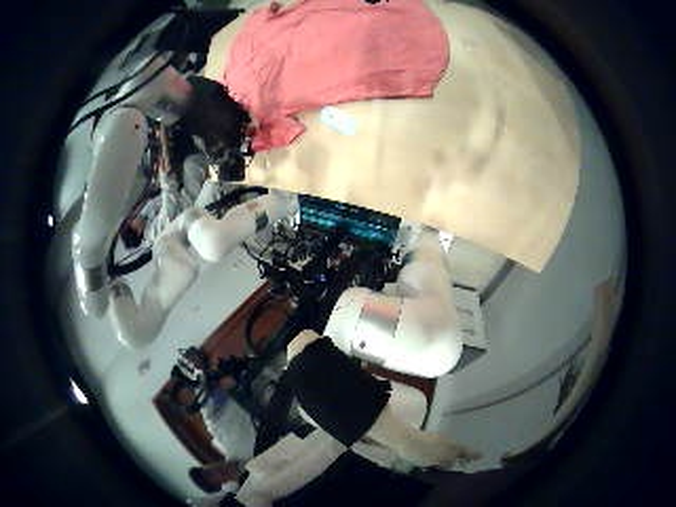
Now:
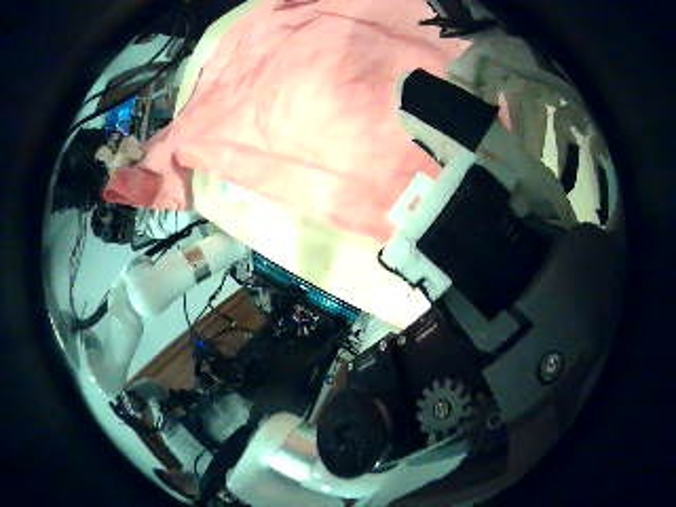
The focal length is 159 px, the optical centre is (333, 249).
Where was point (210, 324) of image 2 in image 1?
[249, 310]
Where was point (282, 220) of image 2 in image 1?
[330, 160]
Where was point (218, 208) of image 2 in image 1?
[268, 170]
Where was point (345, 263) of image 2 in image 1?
[382, 177]
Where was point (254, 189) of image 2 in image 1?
[304, 143]
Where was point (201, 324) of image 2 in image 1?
[241, 311]
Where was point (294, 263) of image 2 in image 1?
[342, 191]
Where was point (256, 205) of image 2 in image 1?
[307, 155]
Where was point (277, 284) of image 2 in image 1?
[323, 229]
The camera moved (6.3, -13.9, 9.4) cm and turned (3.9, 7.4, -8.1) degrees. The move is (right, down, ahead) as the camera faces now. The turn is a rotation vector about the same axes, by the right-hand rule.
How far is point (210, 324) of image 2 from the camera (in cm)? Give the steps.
Same point in image 1: (249, 310)
Lens distortion: too large to triangulate
Estimated depth ~ 120.5 cm
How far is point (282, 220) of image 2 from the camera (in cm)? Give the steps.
Same point in image 1: (330, 160)
Lens distortion: too large to triangulate
Estimated depth ~ 26.2 cm
